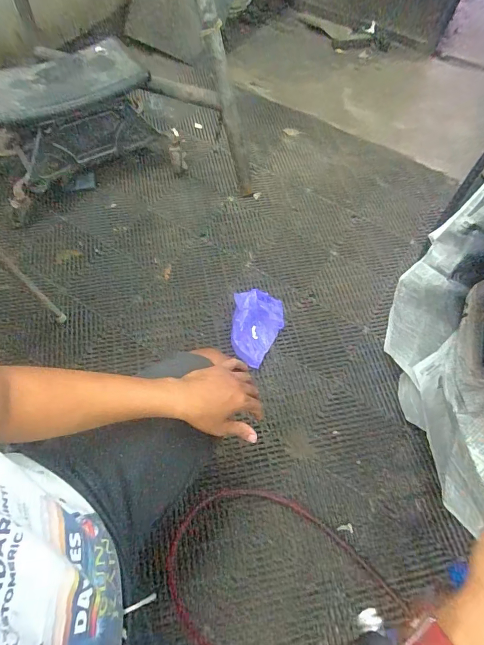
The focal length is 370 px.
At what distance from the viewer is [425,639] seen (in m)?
0.22

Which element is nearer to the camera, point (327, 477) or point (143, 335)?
point (327, 477)

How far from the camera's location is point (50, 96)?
958mm

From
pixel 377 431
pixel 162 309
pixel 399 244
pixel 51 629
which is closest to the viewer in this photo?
pixel 51 629

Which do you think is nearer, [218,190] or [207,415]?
[207,415]

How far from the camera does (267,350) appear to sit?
1.02 metres

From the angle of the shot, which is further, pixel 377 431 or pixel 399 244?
pixel 399 244

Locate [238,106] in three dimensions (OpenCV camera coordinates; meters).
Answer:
(-0.015, -0.884, 1.464)

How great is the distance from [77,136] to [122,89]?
189 millimetres

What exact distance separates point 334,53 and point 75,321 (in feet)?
5.83

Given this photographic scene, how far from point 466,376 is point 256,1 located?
2.13m

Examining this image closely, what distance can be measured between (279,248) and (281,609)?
3.053ft

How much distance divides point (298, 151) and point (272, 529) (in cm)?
128.7

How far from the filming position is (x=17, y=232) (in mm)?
1116

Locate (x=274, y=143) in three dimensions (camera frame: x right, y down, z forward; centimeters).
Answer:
(12.7, -70.3, 141.9)

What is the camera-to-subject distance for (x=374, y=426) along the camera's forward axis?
37.83 inches

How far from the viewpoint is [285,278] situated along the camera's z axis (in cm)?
113.3

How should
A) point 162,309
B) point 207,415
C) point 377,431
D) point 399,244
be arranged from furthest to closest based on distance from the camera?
point 399,244 > point 162,309 > point 377,431 > point 207,415

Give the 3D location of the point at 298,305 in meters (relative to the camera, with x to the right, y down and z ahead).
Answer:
(0.166, -0.052, 1.098)

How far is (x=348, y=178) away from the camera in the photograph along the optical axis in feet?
4.54

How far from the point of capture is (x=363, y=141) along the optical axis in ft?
4.99

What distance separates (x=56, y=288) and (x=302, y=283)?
0.73m

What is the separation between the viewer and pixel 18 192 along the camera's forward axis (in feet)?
3.59
